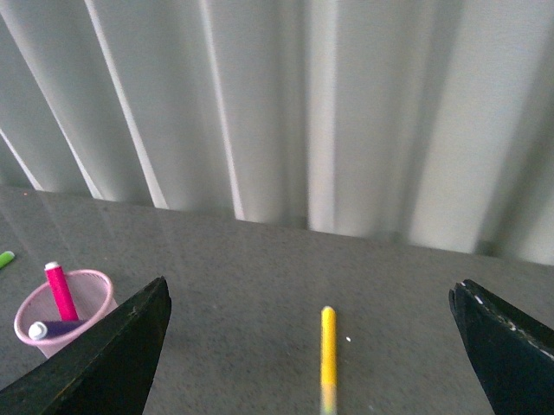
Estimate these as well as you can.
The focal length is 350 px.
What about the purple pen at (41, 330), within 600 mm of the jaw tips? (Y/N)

Y

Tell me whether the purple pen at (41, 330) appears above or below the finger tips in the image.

below

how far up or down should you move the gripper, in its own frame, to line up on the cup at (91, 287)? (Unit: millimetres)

201 down

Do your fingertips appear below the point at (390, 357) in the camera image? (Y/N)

N

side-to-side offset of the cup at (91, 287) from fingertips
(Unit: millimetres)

221 to the left

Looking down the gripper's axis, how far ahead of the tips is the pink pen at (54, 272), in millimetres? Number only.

201

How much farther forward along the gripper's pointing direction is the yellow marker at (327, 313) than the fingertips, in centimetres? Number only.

22.6

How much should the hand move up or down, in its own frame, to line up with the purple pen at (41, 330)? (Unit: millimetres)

177 down

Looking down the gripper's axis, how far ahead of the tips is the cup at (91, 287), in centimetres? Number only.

21.8

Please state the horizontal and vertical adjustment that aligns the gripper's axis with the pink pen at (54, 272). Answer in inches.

9.5 to the left, then 6.5 down

